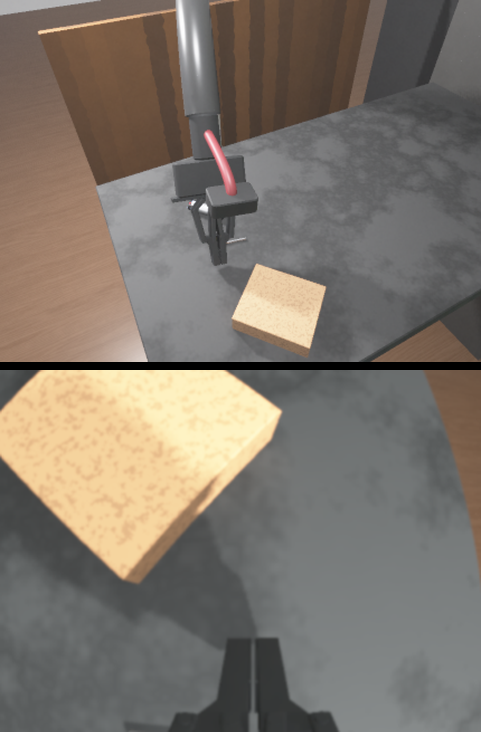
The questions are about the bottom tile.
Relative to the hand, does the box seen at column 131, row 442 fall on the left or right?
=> Left, judging by the image.
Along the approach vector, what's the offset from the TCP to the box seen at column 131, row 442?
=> Around 3.1 cm to go.
